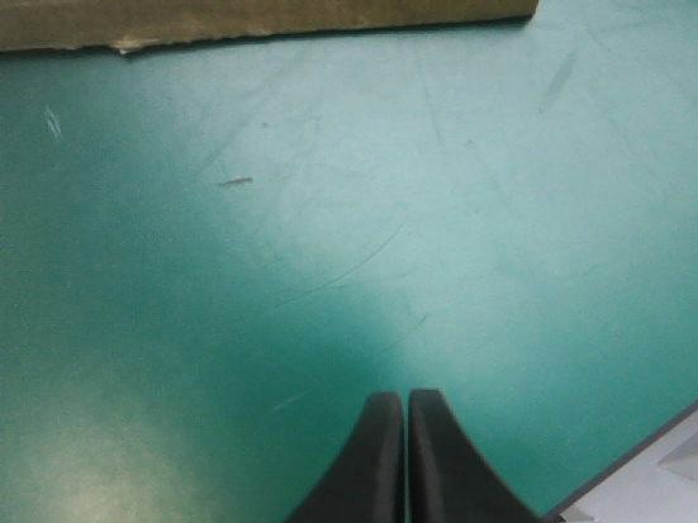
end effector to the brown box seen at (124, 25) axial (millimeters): 93
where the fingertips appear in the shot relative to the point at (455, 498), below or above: above
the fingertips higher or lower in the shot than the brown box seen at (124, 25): lower
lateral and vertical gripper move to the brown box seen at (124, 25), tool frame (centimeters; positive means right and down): -7.9, -7.4
